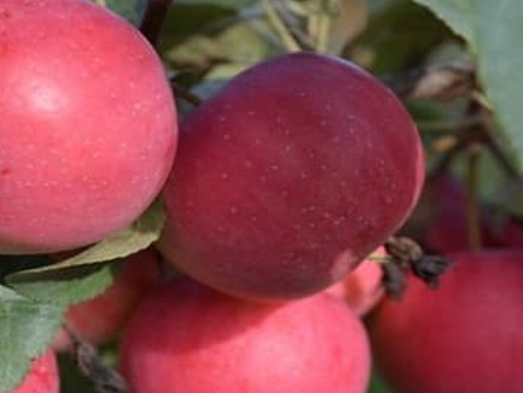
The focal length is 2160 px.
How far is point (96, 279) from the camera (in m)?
0.450
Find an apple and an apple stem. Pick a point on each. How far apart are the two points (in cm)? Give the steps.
Apple: pixel (16, 121), depth ≈ 40.3 cm
Apple stem: pixel (473, 199), depth ≈ 56.8 cm
Gap in the image plane ≈ 10.7 cm
Depth gap = 56.8 - 40.3 = 16.5 cm
Straight-line distance = sqrt(gap in the image plane^2 + depth gap^2) = sqrt(10.7^2 + 16.5^2) = 19.7 cm
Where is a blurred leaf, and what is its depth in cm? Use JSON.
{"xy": [120, 241], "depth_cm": 44.3}
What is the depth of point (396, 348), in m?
0.553
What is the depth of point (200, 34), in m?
0.571
